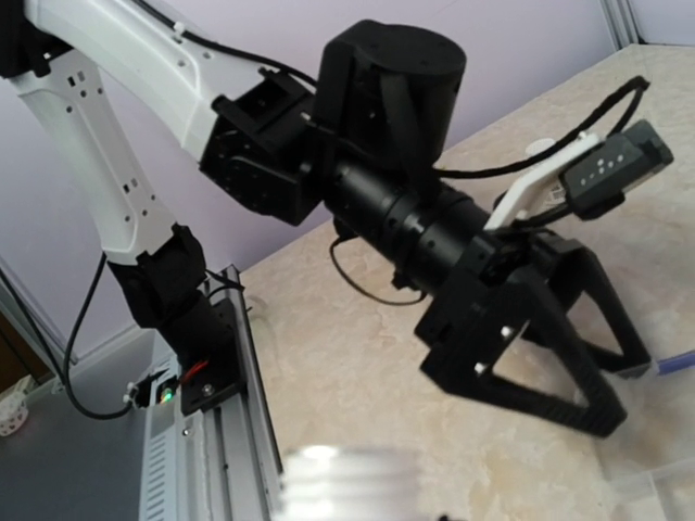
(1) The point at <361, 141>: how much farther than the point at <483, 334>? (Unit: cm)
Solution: 5 cm.
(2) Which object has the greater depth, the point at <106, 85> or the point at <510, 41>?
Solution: The point at <510, 41>.
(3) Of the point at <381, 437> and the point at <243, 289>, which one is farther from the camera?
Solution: The point at <243, 289>.
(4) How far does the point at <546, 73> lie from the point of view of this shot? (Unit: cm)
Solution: 83 cm.
